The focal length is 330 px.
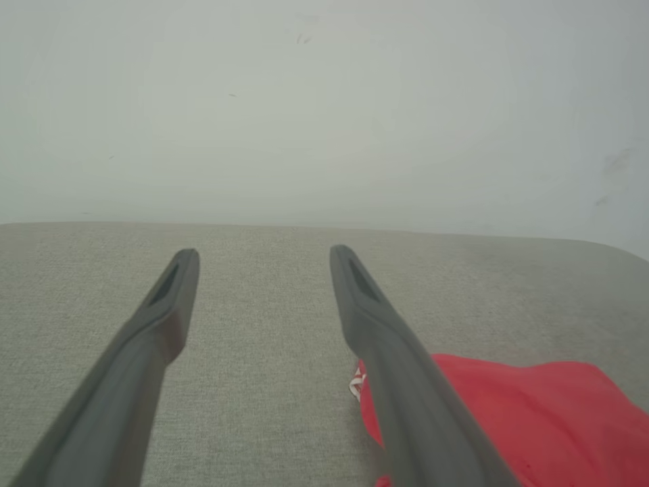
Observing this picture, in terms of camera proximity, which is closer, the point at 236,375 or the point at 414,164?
the point at 236,375

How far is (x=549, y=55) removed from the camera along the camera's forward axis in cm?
61.4

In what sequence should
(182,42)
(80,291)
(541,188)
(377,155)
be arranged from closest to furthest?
(80,291) < (182,42) < (377,155) < (541,188)

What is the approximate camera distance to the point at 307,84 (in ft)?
1.79

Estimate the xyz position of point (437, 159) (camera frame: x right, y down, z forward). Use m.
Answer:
(0.217, -0.164, 0.674)

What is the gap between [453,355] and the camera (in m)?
0.31

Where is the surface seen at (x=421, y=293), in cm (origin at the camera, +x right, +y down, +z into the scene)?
(10.4, 5.4, 38.2)

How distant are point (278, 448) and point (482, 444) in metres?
0.19

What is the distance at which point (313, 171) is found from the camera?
0.63m

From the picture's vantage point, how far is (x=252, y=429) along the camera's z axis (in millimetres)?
221

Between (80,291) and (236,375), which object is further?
(80,291)

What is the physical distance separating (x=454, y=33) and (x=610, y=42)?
0.31m

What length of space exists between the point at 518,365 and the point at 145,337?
33.5 cm

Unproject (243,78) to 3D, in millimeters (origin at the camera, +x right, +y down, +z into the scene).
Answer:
(-132, -269, 520)

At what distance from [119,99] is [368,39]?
416mm

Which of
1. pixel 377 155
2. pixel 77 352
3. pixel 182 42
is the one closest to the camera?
pixel 77 352

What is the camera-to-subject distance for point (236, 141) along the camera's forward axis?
0.57 m

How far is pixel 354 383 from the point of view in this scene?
262mm

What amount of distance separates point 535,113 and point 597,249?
271mm

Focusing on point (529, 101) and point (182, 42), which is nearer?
point (182, 42)

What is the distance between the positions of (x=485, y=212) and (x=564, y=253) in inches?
8.83

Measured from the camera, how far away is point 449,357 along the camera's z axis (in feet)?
0.94

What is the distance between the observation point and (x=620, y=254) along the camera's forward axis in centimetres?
60.2
